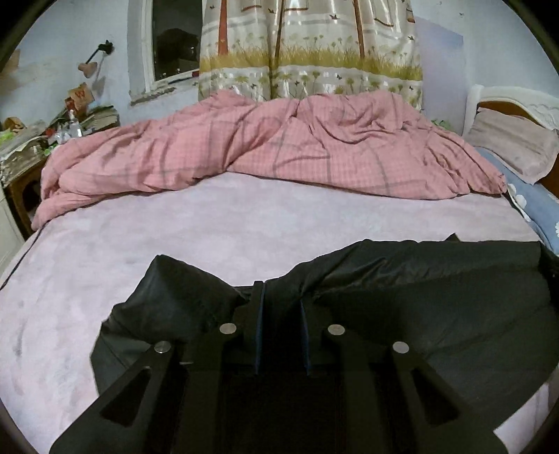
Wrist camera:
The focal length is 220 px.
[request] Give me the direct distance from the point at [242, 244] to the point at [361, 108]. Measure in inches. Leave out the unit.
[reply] 21.0
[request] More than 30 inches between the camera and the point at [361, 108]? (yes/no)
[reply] no
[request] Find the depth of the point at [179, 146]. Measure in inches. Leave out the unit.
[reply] 17.0
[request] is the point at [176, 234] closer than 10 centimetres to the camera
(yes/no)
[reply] no
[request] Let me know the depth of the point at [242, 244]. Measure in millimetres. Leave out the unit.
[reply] 302
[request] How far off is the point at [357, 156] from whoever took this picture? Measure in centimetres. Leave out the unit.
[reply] 41.9
